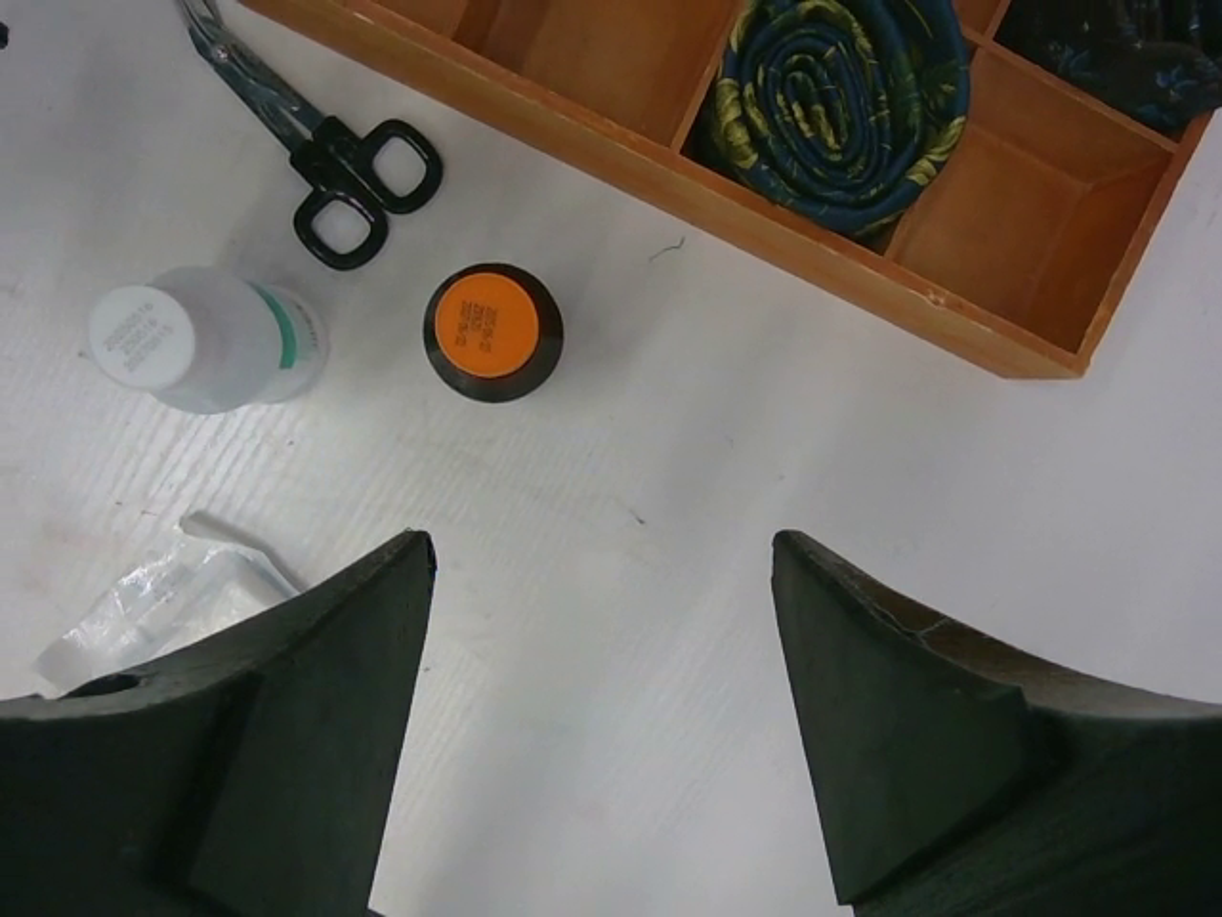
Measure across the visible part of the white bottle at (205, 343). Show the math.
Actual size ≈ 4.3 cm
Edges: (184, 410), (228, 276)
Size in the image = √((228 - 184)² + (410 - 276)²) = 141 px
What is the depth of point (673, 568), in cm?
31.7
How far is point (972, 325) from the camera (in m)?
0.271
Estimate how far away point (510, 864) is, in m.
0.324
